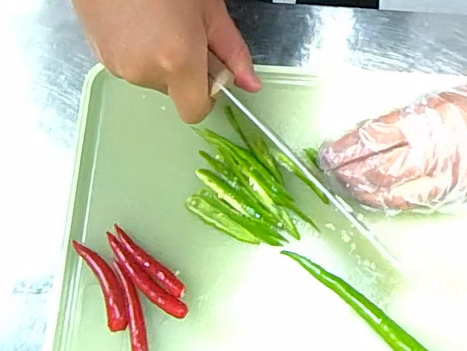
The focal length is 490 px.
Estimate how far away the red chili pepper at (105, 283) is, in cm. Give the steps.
Opposite edges: (75, 240), (115, 332)
Real size ≈ 6.8 cm
Size in the image = sqrt((115 - 75)^2 + (332 - 240)^2) = 100 px
Depth = focal length * real size / size in the image = 490 * 6.8 / 100 = 33.3 cm
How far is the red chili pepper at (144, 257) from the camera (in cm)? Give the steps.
Opposite edges: (116, 233), (183, 294)
Real size ≈ 6.3 cm
Size in the image = sqrt((183 - 116)^2 + (294 - 233)^2) = 91 px
Depth = focal length * real size / size in the image = 490 * 6.3 / 91 = 33.9 cm
